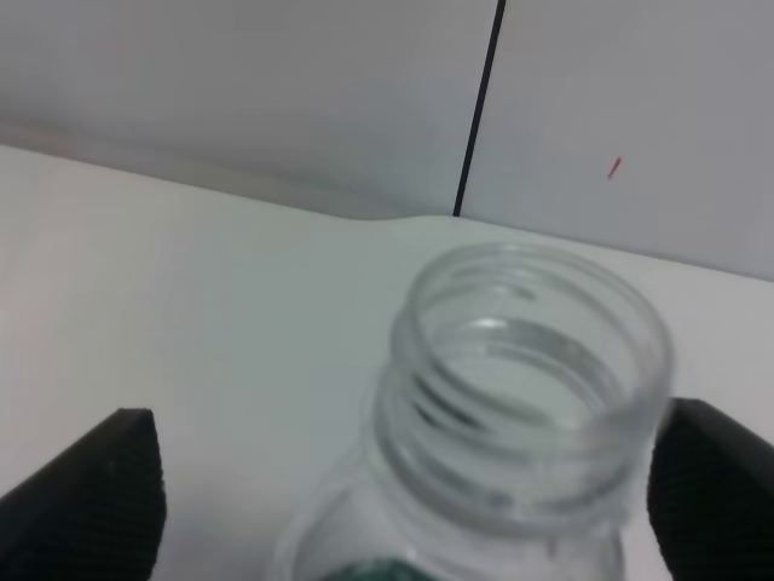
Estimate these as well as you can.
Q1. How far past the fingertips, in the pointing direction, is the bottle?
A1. About 6.9 in.

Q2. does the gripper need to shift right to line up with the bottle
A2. Yes.

